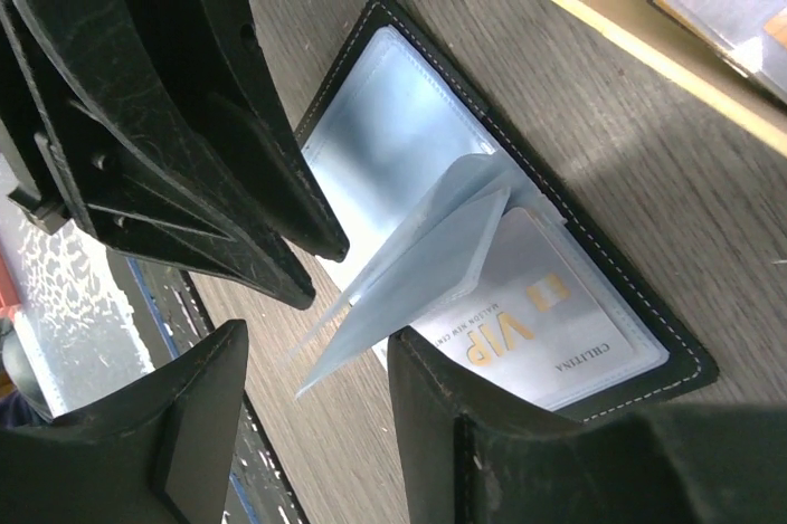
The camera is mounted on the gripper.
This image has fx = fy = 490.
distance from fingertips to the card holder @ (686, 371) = 105 millimeters
